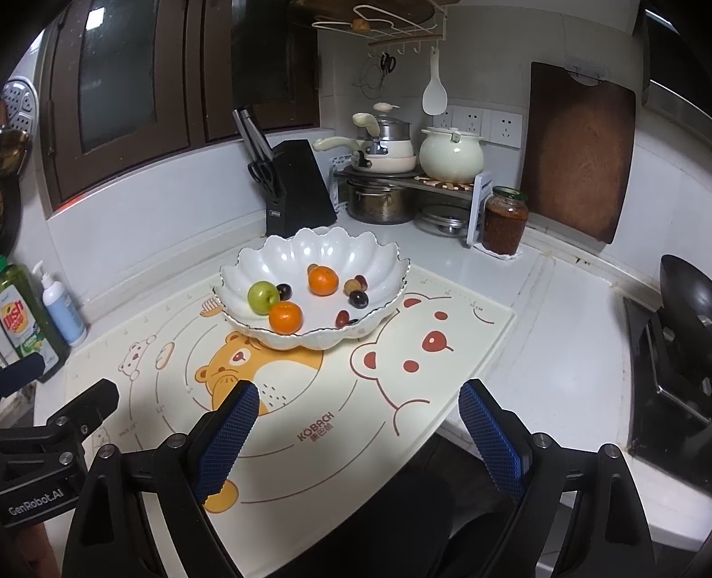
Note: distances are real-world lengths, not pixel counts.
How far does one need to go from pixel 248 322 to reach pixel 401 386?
0.729 ft

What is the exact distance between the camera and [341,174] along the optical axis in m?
0.711

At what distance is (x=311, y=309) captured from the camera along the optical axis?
41.5 centimetres

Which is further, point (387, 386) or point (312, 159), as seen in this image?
point (312, 159)

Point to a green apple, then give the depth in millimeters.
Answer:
[263, 297], 379 millimeters

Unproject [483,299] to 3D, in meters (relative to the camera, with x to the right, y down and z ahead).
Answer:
(0.216, 0.015, 0.439)

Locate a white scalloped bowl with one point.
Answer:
[246, 267]

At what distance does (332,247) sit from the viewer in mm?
505

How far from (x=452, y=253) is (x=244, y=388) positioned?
563 millimetres

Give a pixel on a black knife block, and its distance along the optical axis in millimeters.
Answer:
[300, 188], 593 millimeters

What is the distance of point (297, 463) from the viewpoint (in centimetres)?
22.5

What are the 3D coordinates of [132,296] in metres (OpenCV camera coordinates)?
(-0.487, 0.007, 0.466)

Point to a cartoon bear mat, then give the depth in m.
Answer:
[445, 373], 0.315 m

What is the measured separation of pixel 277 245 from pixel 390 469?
0.406 m

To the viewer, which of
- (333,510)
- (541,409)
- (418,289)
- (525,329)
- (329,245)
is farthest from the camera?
(329,245)

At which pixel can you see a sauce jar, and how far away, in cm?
(505,222), 52.6 cm

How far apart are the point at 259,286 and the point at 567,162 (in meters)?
0.690

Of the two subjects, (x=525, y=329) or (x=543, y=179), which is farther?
(x=543, y=179)

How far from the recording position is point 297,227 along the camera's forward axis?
2.077ft

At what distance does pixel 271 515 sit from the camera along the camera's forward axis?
178 millimetres

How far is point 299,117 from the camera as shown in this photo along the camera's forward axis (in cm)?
69.5

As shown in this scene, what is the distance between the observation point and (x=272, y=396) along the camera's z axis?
0.294 m
